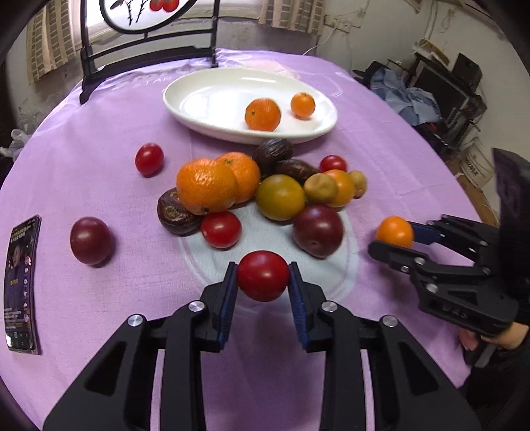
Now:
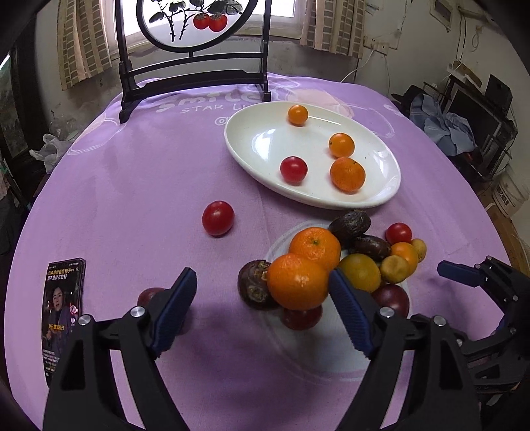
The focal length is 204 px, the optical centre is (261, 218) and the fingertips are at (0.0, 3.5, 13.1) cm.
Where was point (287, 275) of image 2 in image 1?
[188, 175]
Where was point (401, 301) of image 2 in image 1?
[332, 221]
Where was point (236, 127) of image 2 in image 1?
[176, 89]
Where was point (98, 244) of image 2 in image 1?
[52, 199]
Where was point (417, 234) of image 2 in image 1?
[356, 168]
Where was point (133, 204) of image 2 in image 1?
[84, 162]
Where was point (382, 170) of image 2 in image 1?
[316, 113]
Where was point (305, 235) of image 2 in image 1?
[221, 159]
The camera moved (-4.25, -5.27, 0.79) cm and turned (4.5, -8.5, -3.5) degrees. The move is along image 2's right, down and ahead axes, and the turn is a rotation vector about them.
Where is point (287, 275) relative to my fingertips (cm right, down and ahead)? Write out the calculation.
In image 1: (188, 175)
Lens distortion: small
Without the rotation = (188, 175) rotated by (-4.5, 8.5, 3.5) degrees = (223, 190)
Parallax in y = 190 − 275 = -85 px
Pixels from centre = 190 − 218 = -28 px
Depth = (focal length × move down − pixels from centre × move ahead) ÷ parallax = (204 × (-5.27) − (-28) × 0.79) ÷ (-85) = (-1075.08 − (-22.12)) ÷ (-85) = -1052.96 ÷ (-85) = 12.4 cm
Right of the camera ≈ 1.7 cm
Down from the camera ≈ 3.6 cm
From the fingertips = (right, down, depth) − fingertips = (1.7, 3.6, 12.4) − (0.0, 3.5, 13.1) = (1.7, 0.1, -0.7) cm
Between the fingers? yes
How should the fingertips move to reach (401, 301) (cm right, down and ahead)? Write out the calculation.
In image 1: (332, 221)
Lens distortion: too large to triangulate
Depth by eye ≈ 12.6 cm
Right of the camera ≈ 11.2 cm
Down from the camera ≈ 6.7 cm
From the fingertips = (right, down, depth) − fingertips = (11.2, 6.7, 12.6) − (0.0, 3.5, 13.1) = (11.2, 3.2, -0.5) cm
Between the fingers? no
